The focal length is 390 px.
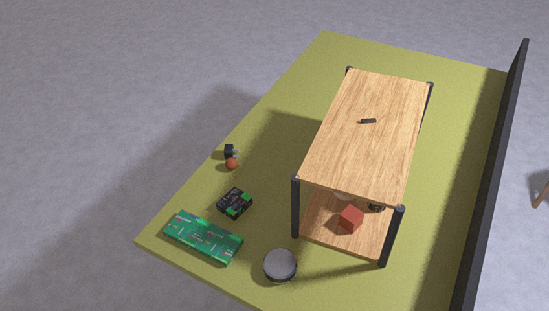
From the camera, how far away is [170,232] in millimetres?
1049

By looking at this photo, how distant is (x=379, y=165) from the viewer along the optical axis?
896mm

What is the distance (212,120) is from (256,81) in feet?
1.673

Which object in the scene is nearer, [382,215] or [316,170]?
[316,170]

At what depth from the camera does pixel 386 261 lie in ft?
3.128

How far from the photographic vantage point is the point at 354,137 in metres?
0.964

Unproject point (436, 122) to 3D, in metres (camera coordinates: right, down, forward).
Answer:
(0.551, -0.112, 1.341)

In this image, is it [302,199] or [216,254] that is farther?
[302,199]

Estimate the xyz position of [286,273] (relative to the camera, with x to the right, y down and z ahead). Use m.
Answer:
(0.029, 0.281, 0.941)

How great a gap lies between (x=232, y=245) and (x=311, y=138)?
47.5cm

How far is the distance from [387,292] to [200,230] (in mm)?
496

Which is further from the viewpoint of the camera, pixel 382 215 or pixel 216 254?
pixel 382 215

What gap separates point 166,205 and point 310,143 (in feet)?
1.625

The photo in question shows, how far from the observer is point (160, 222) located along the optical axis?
1.098 m

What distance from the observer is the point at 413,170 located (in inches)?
47.14

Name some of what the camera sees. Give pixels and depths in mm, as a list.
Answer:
- ball [231, 164]: 1195 mm
- can [280, 265]: 954 mm
- cube [351, 218]: 1013 mm
- box [234, 203]: 1097 mm

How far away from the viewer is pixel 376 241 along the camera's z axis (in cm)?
101.6

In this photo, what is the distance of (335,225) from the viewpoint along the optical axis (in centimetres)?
105.6
